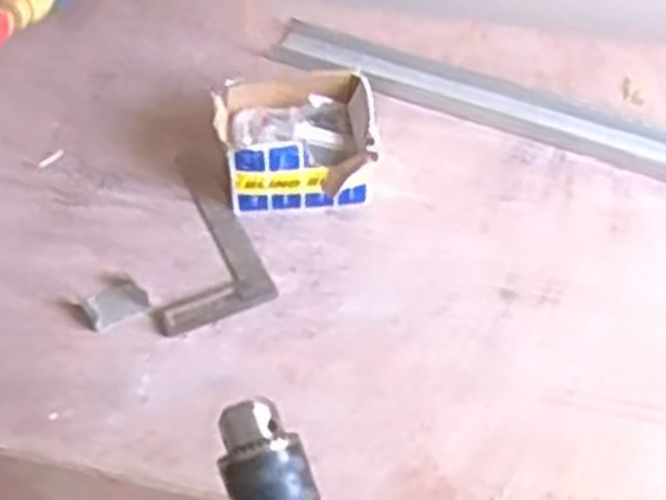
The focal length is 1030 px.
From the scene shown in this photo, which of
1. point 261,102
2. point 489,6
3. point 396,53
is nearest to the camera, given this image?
point 261,102

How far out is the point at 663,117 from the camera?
103.1 centimetres

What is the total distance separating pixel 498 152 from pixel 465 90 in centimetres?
7.8

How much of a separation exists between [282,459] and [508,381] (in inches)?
18.97

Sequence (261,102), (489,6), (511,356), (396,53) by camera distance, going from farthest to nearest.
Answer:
(489,6) > (396,53) > (261,102) > (511,356)

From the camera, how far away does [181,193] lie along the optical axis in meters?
0.958

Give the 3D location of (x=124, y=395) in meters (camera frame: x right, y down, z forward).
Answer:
(-0.168, 0.117, 0.831)

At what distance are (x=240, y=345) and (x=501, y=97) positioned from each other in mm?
377

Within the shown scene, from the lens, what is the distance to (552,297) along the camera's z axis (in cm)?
89.5

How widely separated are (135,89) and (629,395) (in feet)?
1.871

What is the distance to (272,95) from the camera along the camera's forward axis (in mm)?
949

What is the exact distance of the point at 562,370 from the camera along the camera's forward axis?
0.848 meters

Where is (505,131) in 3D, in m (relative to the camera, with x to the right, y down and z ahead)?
(0.169, -0.116, 1.016)

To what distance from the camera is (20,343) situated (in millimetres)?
856

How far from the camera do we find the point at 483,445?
0.807 m

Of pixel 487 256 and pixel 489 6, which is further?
pixel 489 6

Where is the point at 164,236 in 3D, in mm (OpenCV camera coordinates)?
(-151, -12, 925)

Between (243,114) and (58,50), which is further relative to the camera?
(58,50)

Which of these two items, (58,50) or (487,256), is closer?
(487,256)

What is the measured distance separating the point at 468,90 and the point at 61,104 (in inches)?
16.06

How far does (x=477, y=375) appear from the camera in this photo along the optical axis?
0.844 meters

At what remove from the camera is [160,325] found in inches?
34.03

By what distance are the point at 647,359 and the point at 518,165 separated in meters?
0.236
